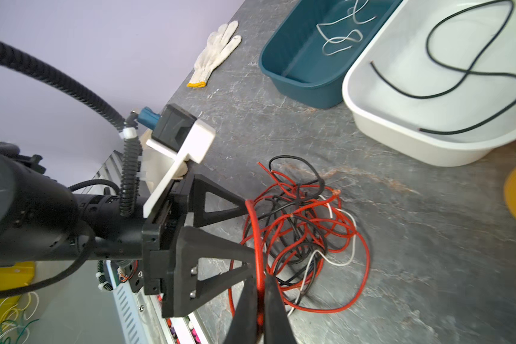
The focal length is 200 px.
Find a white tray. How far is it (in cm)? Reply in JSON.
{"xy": [460, 36], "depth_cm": 26.5}
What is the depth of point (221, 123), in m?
0.431
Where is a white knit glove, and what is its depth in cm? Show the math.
Position in the image: (220, 46)
Edges: (187, 85), (238, 22)
Span in pixels = √((238 - 187)² + (85 - 22)²) = 81 px
Physical span ≈ 21.4 cm
Distance = focal length · physical span / span in pixels = 200 · 21.4 / 81 = 52.8 cm
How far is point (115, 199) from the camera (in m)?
0.192
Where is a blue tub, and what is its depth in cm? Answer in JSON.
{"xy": [306, 74], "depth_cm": 36.5}
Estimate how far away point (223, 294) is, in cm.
28.8
